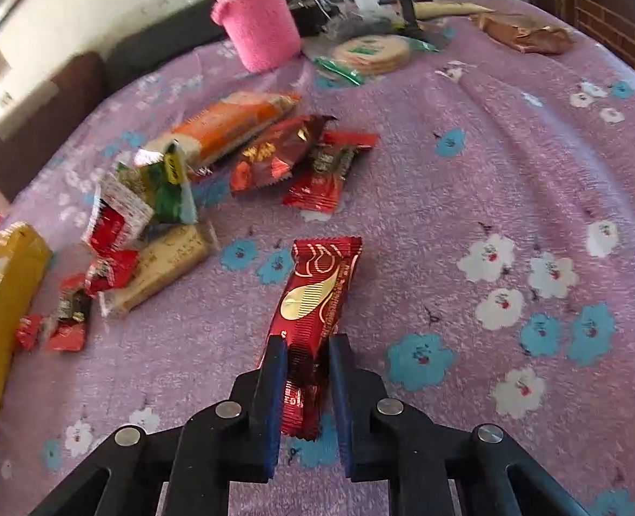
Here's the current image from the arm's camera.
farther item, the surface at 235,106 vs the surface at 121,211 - the surface at 235,106
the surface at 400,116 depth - 21 cm
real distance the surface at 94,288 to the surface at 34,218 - 29 cm
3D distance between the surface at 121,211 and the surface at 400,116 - 19 cm
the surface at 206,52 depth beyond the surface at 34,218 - 18 cm
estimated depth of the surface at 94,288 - 17 cm
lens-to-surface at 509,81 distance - 20 cm
